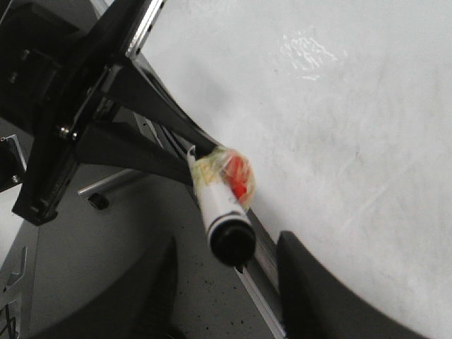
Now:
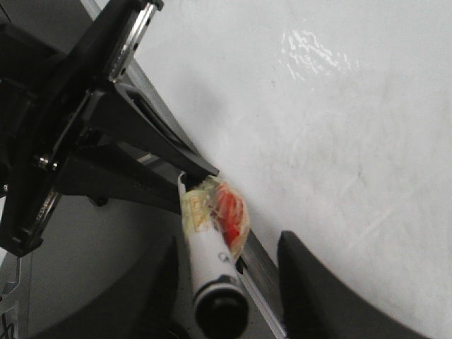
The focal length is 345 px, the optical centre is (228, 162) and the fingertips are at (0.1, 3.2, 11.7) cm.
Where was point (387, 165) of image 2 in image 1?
[383, 144]
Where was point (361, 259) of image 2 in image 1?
[358, 234]
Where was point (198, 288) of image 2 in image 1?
[210, 222]
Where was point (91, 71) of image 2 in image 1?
[108, 50]
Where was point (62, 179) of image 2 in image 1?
[81, 147]
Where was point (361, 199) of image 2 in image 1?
[359, 177]
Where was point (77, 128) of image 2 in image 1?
[95, 101]
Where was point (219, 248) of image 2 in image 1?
[229, 195]
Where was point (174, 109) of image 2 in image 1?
[180, 100]
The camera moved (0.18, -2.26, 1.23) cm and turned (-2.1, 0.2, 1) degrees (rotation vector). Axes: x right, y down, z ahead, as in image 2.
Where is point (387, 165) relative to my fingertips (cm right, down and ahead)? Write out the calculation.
In image 1: (383, 144)
Lens distortion: small
Without the rotation = (383, 144) rotated by (2.1, -0.2, -1) degrees = (382, 129)
Shift in y = 129 - 165 = -36 px
Pixels from centre = 129 - 162 = -33 px
Depth = (focal length * move down - pixels from centre * move ahead) / shift = (345 * (-2.26) - (-33) * 1.23) / (-36) = (-779.7 - (-40.59)) / (-36) = -739.11 / (-36) = 20.5 cm
Right of the camera = (x - centre x) * depth / focal length = (387 - 228) * 20.5 / 345 = 9.4 cm
Down from the camera = (y - centre y) * depth / focal length = (165 - 162) * 20.5 / 345 = 0.2 cm
Offset = (right, down, depth) - fingertips = (9.4, 0.2, 20.5) - (0.1, 3.2, 11.7) = (9.3, -3.0, 8.8) cm
Between the fingers? no
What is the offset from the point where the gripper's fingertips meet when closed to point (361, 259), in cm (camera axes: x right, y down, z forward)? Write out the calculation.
In image 1: (358, 234)
Lens distortion: small
Without the rotation = (358, 234) rotated by (2.1, -0.2, -1) degrees = (357, 219)
Shift in y = 219 - 259 = -40 px
Pixels from centre = 219 - 162 = 57 px
Depth = (focal length * move down - pixels from centre * move ahead) / shift = (345 * (-2.26) - 57 * 1.23) / (-40) = (-779.7 - 70.11) / (-40) = -849.81 / (-40) = 21.2 cm
Right of the camera = (x - centre x) * depth / focal length = (361 - 228) * 21.2 / 345 = 8.2 cm
Down from the camera = (y - centre y) * depth / focal length = (259 - 162) * 21.2 / 345 = 6.0 cm
Offset = (right, down, depth) - fingertips = (8.2, 6.0, 21.2) - (0.1, 3.2, 11.7) = (8.1, 2.8, 9.5) cm
Between the fingers? no
